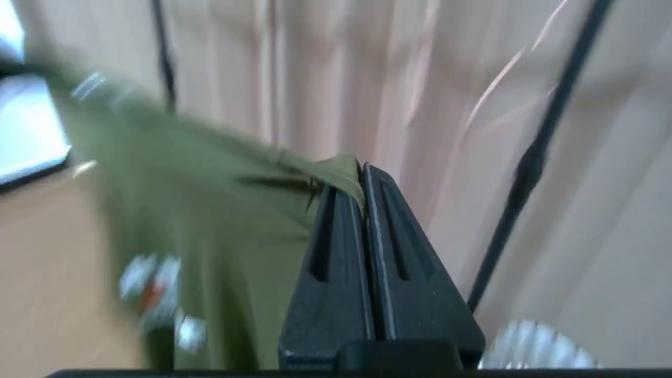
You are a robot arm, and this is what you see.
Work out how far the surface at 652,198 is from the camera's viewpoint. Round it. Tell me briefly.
Maybe 73 cm.

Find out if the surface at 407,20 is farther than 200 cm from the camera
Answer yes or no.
no

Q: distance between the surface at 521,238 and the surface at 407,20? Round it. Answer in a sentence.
They're about 61 cm apart.

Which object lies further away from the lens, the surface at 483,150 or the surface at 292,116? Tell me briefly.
The surface at 292,116, by depth.

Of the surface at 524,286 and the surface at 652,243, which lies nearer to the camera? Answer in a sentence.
The surface at 652,243 is nearer.

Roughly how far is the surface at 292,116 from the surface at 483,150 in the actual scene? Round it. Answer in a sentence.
That's roughly 49 cm.

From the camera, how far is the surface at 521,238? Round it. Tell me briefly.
Maybe 89 cm.

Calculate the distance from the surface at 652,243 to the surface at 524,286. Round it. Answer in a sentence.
They're about 30 cm apart.

